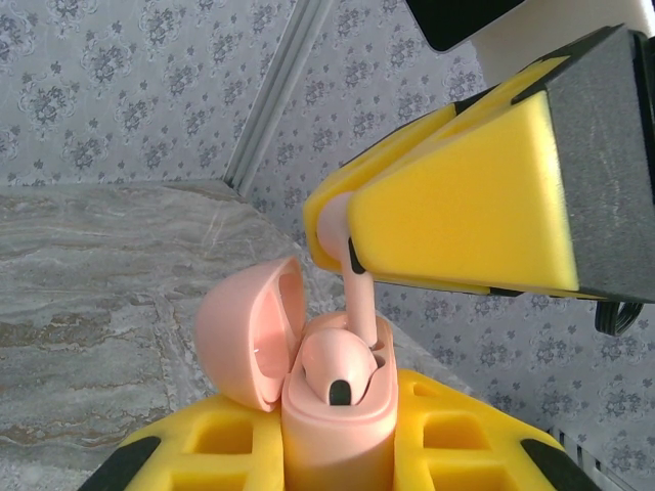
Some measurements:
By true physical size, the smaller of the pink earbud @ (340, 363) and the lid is the pink earbud.
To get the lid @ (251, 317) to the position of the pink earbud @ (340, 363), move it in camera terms 14 mm to the right, 8 mm down and 2 mm forward.
